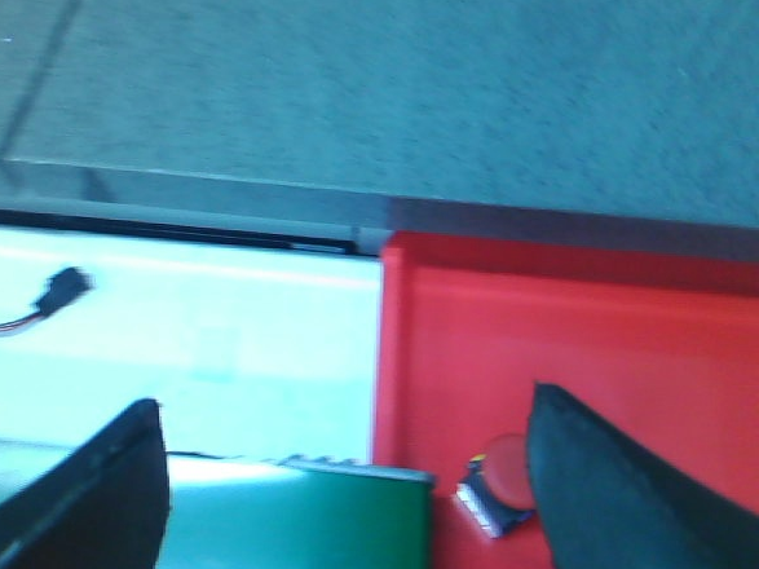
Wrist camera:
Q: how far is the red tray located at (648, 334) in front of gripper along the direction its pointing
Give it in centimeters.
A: 30.2
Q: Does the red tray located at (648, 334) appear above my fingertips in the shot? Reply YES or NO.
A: YES
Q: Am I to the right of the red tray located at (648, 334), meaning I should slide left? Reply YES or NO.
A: NO
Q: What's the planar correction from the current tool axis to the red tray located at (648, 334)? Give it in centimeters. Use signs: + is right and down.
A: [20.7, 12.8]
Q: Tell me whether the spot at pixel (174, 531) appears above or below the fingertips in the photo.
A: below
